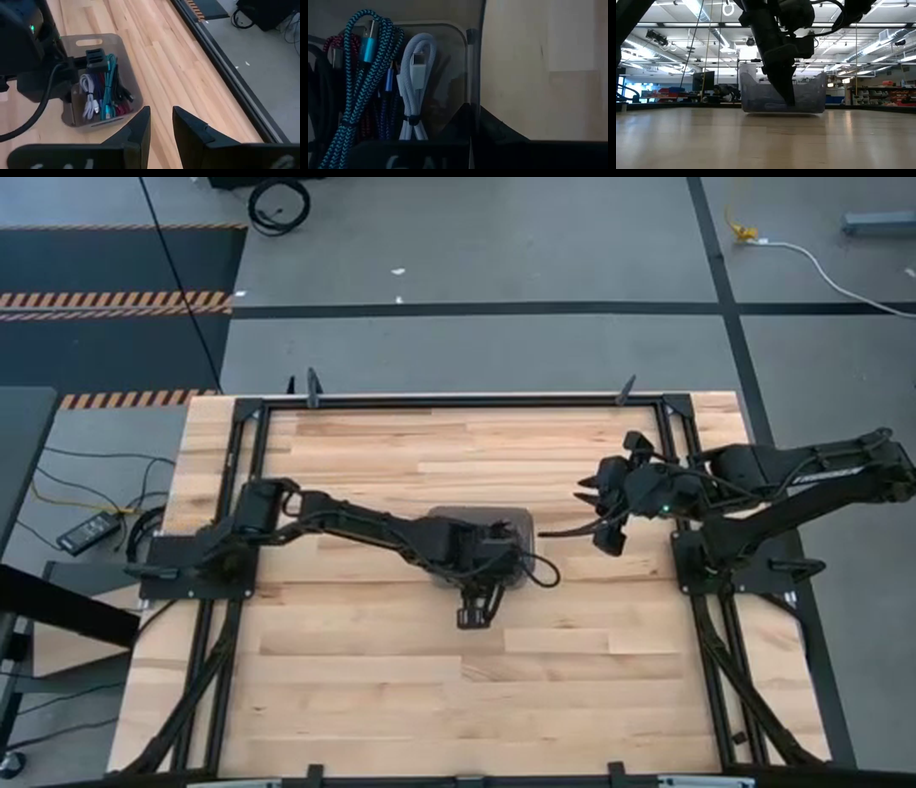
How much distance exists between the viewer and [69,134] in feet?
1.013

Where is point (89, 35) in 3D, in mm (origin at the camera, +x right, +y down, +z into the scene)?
(-174, -147, 440)

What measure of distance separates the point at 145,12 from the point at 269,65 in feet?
6.088

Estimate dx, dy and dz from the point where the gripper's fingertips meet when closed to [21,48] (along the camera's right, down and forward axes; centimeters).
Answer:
(-12.7, -5.3, 2.9)

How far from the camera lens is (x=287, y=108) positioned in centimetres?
149.6

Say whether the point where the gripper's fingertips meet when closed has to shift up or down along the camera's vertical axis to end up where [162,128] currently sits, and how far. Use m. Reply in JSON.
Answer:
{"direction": "down", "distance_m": 0.078}

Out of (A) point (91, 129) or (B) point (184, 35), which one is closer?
(A) point (91, 129)

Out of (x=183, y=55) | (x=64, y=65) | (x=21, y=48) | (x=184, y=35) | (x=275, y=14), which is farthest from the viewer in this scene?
(x=275, y=14)

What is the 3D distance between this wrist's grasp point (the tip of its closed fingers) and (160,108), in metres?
0.264

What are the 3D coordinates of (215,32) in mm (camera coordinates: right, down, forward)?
(824, -657, 1863)

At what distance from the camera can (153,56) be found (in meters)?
0.444

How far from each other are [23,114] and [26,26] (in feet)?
0.860

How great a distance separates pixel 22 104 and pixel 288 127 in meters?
1.928

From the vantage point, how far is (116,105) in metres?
0.334

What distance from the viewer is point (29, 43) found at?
0.454 ft

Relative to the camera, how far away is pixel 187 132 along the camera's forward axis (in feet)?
0.253

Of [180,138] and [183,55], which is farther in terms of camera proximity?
[183,55]

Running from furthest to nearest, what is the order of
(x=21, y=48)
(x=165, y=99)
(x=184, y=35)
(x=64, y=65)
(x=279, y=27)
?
(x=279, y=27)
(x=184, y=35)
(x=165, y=99)
(x=64, y=65)
(x=21, y=48)

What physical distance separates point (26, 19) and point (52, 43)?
67 mm

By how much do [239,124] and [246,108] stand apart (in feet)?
0.165

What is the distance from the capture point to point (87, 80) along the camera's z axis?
358 millimetres

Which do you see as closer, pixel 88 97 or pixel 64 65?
pixel 64 65

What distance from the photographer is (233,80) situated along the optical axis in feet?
1.420

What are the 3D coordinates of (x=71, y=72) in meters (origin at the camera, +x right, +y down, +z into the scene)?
(-0.101, -0.018, 0.200)

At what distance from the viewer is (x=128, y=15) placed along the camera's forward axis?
511 millimetres

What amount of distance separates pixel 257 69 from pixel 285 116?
0.542m

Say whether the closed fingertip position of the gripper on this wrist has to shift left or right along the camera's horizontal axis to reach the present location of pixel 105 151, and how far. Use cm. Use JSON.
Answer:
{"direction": "left", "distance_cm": 2.0}
